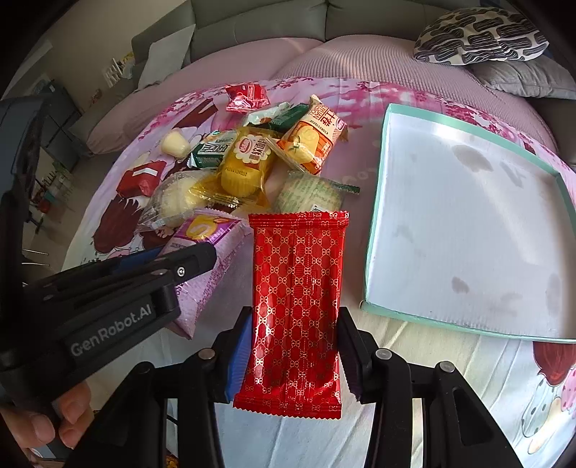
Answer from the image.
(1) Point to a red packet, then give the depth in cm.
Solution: column 297, row 306, 11.1 cm
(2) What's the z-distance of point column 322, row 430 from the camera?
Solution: 11.9 cm
